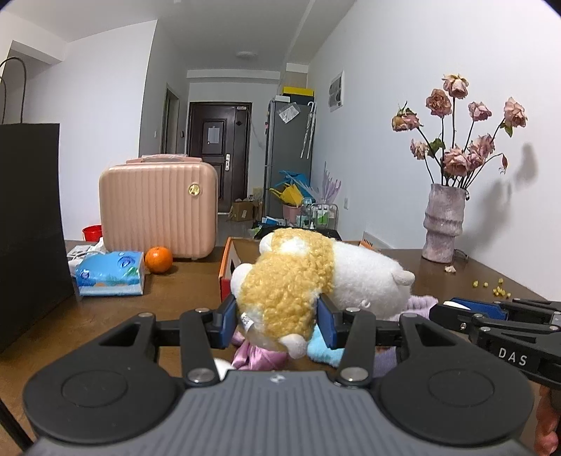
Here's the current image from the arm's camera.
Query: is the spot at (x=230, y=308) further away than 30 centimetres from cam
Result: no
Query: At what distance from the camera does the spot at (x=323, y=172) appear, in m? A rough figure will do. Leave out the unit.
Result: 2.66
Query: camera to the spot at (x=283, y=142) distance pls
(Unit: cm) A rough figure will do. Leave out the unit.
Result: 301
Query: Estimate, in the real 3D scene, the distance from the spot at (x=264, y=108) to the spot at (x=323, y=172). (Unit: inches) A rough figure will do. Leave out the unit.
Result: 98
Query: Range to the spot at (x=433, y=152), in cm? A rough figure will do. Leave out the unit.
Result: 60
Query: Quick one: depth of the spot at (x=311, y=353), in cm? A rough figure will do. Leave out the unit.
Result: 31
